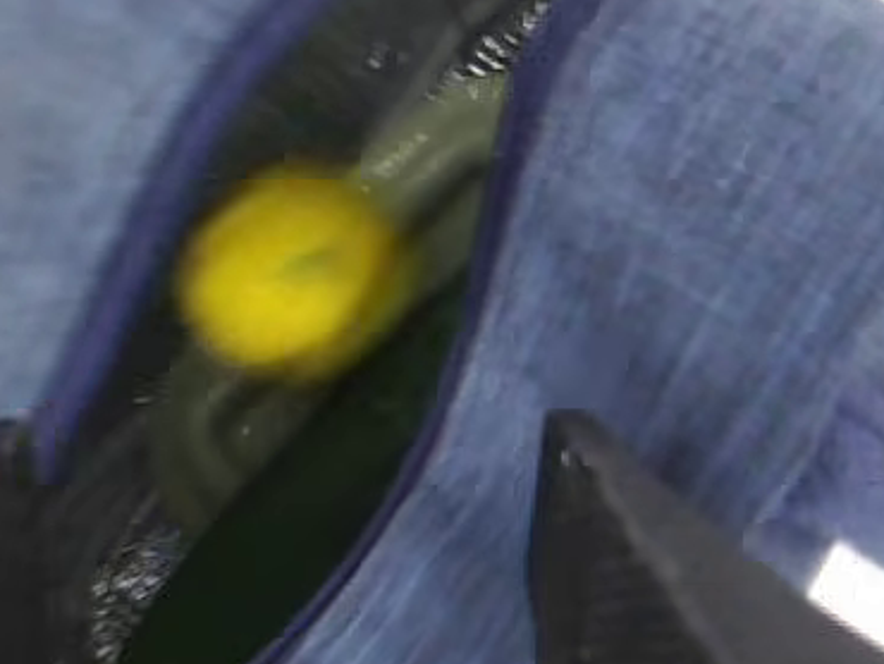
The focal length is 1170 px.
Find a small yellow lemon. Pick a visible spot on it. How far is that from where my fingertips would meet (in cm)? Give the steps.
Where the fingertips would meet: pixel (278, 497), depth ≈ 12.1 cm
Small yellow lemon: pixel (285, 268), depth ≈ 15.3 cm
Ahead = object depth − fingertip depth = 15.3 − 12.1 = 3.2 cm
Right of the fingertips ≈ 0.1 cm
Down from the fingertips ≈ -2.3 cm
Distance = √(ahead² + right² + down²) = √(3.2² + 0.1² + (-2.3)²) = 3.9 cm
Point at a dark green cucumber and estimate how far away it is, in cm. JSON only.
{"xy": [438, 151], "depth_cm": 15.6}
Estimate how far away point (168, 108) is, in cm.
13.9
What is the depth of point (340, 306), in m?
0.15
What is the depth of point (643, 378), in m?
0.13
